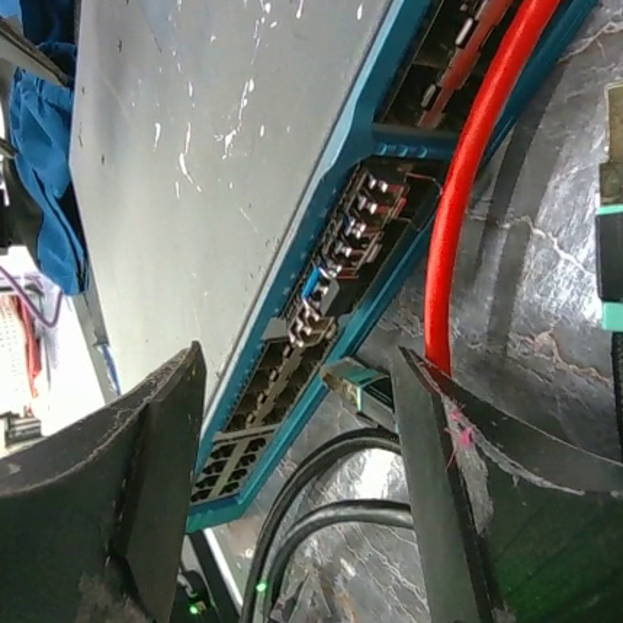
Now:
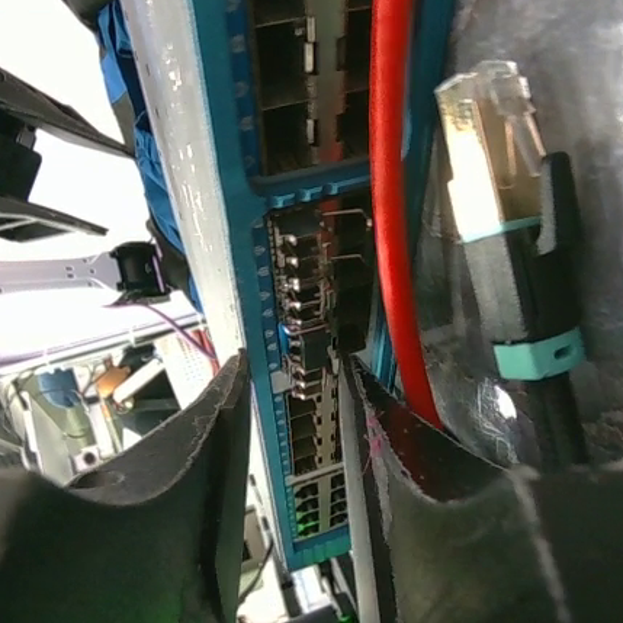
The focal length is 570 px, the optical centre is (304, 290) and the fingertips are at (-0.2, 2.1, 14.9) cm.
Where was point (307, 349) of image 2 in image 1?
[337, 295]
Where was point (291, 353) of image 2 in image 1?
[310, 298]
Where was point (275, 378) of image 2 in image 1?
[271, 323]
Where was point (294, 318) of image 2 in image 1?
[334, 264]
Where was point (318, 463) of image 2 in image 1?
[249, 423]
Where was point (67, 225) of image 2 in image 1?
out of view
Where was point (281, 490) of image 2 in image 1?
[205, 445]
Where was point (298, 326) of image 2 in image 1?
[336, 271]
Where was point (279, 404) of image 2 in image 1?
[257, 352]
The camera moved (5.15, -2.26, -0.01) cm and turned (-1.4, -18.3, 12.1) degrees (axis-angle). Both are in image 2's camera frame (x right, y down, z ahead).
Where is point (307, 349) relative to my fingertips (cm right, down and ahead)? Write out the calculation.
Match in image 1: (337, 295)
Lens distortion: small
With the camera's turn undone = (337, 295) rotated by (1.4, 18.3, -12.1) degrees = (527, 253)
Disparity in x = 527 − 307 = 220 px
Pixels from centre = 527 − 304 = 223 px
Depth = (focal length × move right − pixels from centre × move ahead) ÷ disparity = (570 × 5.15 − 223 × (-0.01)) ÷ 220 = (2935.5 − (-2.23)) ÷ 220 = 2937.73 ÷ 220 = 13.4 cm
Right of the camera = (x − centre x) × depth ÷ focal length = (307 − 304) × 13.4 ÷ 570 = 0.1 cm
Down from the camera = (y − centre y) × depth ÷ focal length = (349 − 290) × 13.4 ÷ 570 = 1.4 cm
From the fingertips = (right, down, depth) − fingertips = (0.1, 1.4, 13.4) − (-0.2, 2.1, 14.9) = (0.3, -0.7, -1.5) cm
Would closing now pinch that exact spot? maybe
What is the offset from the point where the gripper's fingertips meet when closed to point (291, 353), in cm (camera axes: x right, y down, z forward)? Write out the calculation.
Match in image 1: (310, 298)
Lens distortion: small
With the camera's turn undone = (310, 298) rotated by (1.4, 18.3, -12.1) degrees = (498, 263)
Disparity in x = 498 − 291 = 207 px
Pixels from centre = 498 − 304 = 194 px
Depth = (focal length × move right − pixels from centre × move ahead) ÷ disparity = (570 × 5.15 − 194 × (-0.01)) ÷ 207 = (2935.5 − (-1.94)) ÷ 207 = 2937.44 ÷ 207 = 14.2 cm
Right of the camera = (x − centre x) × depth ÷ focal length = (291 − 304) × 14.2 ÷ 570 = -0.3 cm
Down from the camera = (y − centre y) × depth ÷ focal length = (353 − 290) × 14.2 ÷ 570 = 1.6 cm
From the fingertips = (right, down, depth) − fingertips = (-0.3, 1.6, 14.2) − (-0.2, 2.1, 14.9) = (-0.1, -0.5, -0.7) cm
Would closing now pinch that exact spot? yes
